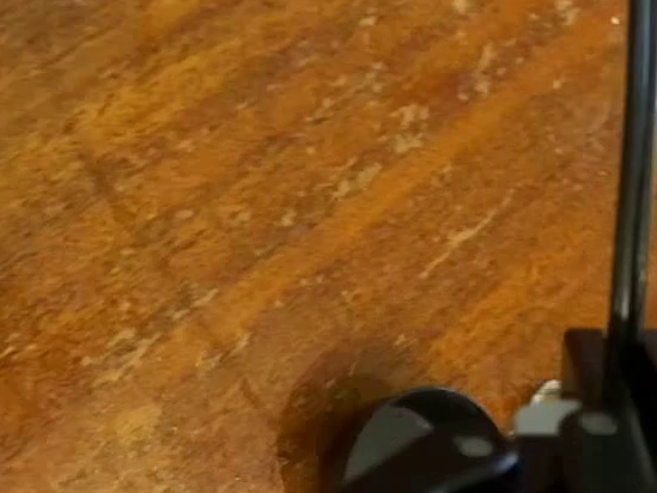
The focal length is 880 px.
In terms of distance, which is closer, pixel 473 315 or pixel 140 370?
pixel 140 370

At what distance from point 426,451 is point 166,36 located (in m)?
0.269

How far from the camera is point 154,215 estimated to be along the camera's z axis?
0.347m

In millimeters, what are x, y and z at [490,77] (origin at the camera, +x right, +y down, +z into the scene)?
(78, -82, 424)

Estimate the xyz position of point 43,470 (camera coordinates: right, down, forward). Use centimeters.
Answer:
(-10.0, 8.0, 32.5)

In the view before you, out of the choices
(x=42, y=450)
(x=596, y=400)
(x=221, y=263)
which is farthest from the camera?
(x=221, y=263)

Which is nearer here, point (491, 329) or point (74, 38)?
point (74, 38)

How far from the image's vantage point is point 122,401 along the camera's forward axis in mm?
338

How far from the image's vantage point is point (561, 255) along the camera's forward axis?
43.7 centimetres

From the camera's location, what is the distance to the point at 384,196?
393mm

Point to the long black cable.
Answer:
[642,103]

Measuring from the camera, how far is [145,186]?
13.61 inches

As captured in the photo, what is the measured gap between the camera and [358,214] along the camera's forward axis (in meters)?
0.387

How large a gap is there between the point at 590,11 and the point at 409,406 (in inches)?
9.21

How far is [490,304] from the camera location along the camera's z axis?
41.6cm

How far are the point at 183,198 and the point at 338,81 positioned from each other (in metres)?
0.086

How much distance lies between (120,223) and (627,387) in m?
0.233

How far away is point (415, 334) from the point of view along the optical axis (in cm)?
39.7
